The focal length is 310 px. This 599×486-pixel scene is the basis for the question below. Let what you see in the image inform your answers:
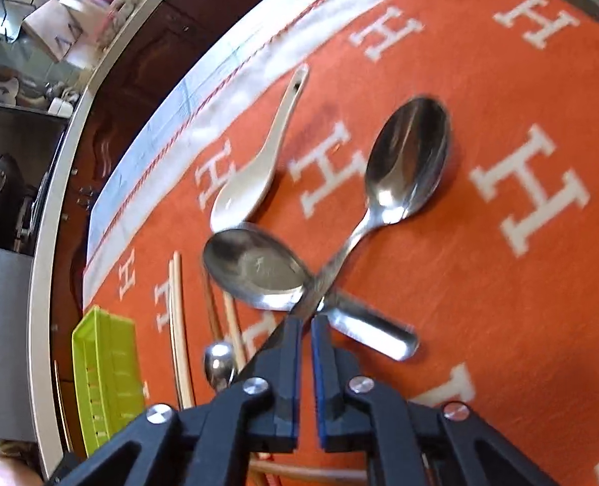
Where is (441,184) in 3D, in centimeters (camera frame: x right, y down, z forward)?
(6.7, -2.8, 13.3)

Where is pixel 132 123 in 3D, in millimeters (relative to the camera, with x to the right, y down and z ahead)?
(-525, -377, 815)

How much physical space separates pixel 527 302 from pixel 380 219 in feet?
0.256

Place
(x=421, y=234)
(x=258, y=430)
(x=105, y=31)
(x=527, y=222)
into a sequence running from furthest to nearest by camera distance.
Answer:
(x=105, y=31) > (x=421, y=234) > (x=527, y=222) > (x=258, y=430)

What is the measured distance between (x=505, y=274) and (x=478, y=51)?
12.8 cm

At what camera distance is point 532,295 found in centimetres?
9.7

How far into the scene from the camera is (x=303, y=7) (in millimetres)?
247

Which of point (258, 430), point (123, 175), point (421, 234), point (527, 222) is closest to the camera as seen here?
point (258, 430)

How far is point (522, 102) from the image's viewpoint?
0.112m

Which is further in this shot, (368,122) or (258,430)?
(368,122)

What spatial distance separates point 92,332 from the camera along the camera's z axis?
0.296 meters

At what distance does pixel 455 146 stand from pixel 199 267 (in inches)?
7.58

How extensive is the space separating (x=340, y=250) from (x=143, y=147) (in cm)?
37.5

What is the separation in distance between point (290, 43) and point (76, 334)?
15.78 inches

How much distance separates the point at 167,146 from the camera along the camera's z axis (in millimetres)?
324

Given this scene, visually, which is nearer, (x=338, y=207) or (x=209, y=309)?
(x=338, y=207)

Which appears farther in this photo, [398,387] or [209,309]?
[209,309]

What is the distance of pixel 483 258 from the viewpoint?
4.48 inches

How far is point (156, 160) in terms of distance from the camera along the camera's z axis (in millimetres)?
333

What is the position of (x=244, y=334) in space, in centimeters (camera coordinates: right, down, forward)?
(-3.4, 5.7, 18.4)

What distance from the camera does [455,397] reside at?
0.346 ft

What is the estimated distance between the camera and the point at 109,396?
21.3 centimetres

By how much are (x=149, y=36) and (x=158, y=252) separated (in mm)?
746
